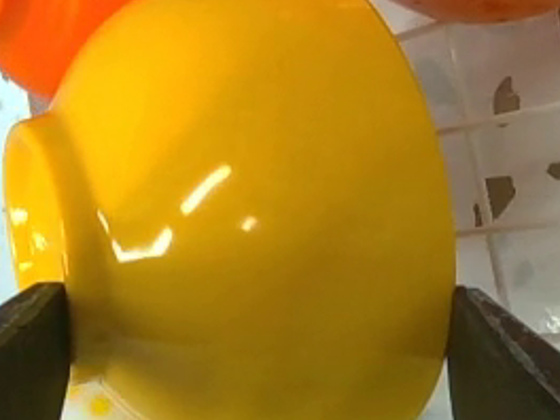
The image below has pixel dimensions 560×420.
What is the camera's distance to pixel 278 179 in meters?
0.131

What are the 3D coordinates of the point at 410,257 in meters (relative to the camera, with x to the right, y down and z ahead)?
(0.022, 0.008, 0.137)

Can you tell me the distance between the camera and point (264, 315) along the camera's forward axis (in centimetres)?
13.3

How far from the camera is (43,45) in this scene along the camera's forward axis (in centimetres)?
23.8

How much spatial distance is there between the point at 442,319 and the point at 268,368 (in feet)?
0.102

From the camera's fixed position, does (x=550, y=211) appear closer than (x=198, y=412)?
No

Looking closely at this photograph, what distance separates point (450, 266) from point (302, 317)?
0.028 metres

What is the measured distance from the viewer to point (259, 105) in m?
0.133

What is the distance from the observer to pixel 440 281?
140 millimetres

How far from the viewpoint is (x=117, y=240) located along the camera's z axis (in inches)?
5.37

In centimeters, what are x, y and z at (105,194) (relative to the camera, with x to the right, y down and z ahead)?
(-2.9, -0.3, 13.8)

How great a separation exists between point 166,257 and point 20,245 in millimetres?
39

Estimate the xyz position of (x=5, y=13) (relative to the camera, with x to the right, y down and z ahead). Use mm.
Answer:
(-77, -55, 232)

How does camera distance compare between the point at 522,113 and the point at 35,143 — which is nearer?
the point at 35,143

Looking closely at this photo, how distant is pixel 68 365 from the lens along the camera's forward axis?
5.67 inches

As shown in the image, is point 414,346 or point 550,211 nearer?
point 414,346

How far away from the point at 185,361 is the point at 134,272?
0.67 inches

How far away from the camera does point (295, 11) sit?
141mm

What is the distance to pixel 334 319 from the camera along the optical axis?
5.30 inches

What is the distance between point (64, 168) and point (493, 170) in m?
0.143
